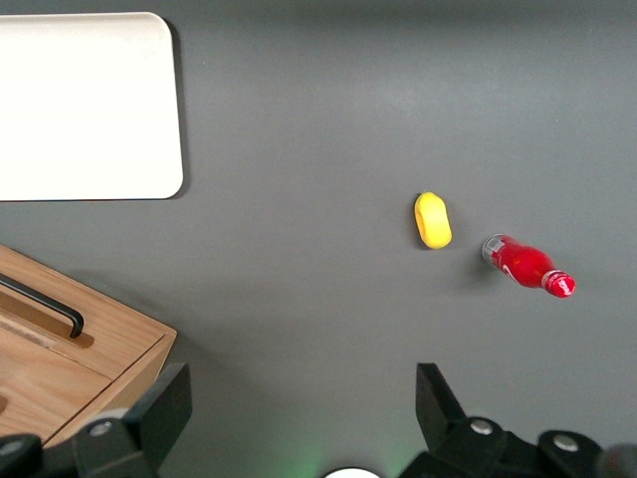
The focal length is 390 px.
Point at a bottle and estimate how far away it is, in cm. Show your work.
Location: (521, 261)
Edge pixels: (520, 284), (537, 250)
Apparent size = sqrt((537 - 520)^2 + (284 - 250)^2) = 38 px
True size: about 4.9 cm
Distance from the camera = focal length * true size / apparent size = 390 * 4.9 / 38 = 50.3 cm
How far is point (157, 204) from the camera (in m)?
0.605
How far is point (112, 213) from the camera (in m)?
0.609
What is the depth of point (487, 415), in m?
0.664
